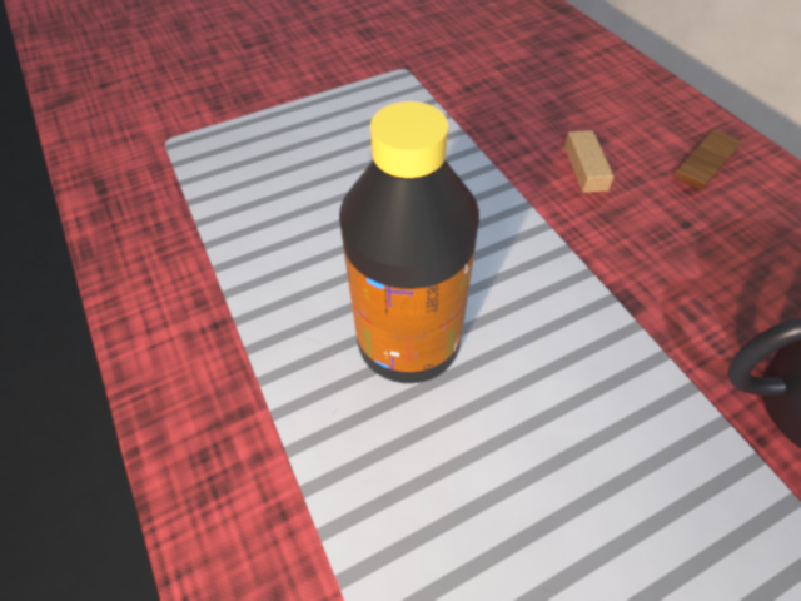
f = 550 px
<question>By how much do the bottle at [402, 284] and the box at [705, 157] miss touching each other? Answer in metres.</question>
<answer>0.217</answer>
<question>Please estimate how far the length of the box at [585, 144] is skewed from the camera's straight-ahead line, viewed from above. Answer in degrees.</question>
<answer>4</answer>
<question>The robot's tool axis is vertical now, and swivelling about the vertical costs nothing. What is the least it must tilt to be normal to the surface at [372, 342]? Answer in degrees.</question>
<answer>90</answer>
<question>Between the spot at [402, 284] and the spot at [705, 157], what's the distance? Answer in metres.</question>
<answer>0.313</answer>
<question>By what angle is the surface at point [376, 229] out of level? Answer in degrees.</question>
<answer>58</answer>
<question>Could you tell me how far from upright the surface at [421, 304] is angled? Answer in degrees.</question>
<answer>0</answer>
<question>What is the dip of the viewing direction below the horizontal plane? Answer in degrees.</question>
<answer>55</answer>
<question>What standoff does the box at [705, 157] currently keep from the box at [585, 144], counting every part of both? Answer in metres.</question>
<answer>0.054</answer>
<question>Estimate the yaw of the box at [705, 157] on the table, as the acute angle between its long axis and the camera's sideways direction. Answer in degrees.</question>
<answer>48</answer>
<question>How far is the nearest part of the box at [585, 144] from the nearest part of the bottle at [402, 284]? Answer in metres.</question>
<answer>0.151</answer>
